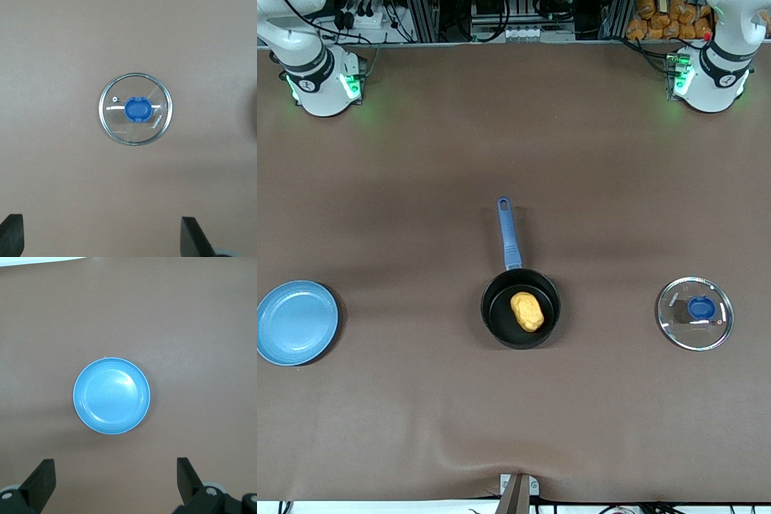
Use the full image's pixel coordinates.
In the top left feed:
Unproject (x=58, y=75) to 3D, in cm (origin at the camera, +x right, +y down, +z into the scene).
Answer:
(-16.6, -12.5, 62.4)

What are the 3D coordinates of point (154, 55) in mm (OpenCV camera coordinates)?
(62, -173, 637)

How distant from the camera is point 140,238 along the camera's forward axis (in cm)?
66.3

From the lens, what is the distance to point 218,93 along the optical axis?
65.4 cm

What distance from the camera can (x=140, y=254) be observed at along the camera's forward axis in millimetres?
666

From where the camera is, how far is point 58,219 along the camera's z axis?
64.6 cm

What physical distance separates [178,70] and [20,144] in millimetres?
419

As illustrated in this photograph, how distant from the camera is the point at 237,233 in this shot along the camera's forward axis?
2.231 ft

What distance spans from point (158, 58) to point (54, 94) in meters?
0.260

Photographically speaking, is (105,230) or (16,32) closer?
(16,32)

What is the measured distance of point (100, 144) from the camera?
642 millimetres

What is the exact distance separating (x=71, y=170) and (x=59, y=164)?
32 millimetres

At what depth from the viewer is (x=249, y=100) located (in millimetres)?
661

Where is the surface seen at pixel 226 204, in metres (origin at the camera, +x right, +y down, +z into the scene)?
(0.246, 0.190, 0.673)

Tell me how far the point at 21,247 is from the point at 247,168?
0.633 metres

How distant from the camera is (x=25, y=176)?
2.080 feet

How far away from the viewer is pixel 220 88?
654 millimetres

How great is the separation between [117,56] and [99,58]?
0.043 metres

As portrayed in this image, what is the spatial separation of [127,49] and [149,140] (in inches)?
8.73

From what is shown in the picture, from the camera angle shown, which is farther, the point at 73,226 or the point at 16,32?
the point at 73,226
